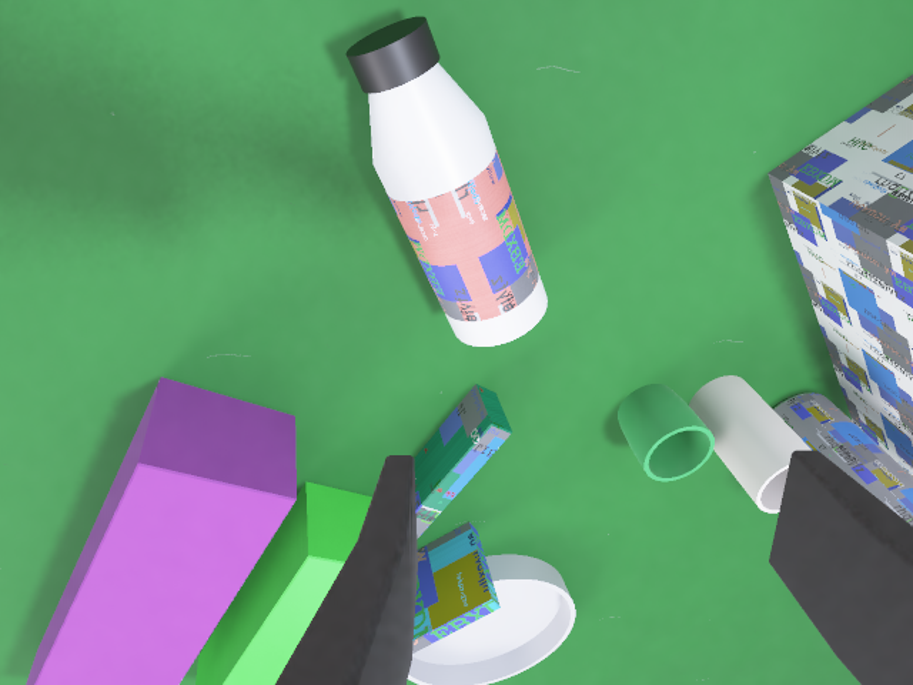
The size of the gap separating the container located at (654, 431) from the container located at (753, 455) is 0.008 m.
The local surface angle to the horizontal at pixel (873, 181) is 90°.
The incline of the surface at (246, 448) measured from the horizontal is 90°.
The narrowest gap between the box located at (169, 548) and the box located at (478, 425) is 0.073 m.
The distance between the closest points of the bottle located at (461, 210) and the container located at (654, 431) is 0.113 m.
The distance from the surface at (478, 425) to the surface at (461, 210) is 0.130 m.
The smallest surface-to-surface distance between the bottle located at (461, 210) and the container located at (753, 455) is 0.152 m.
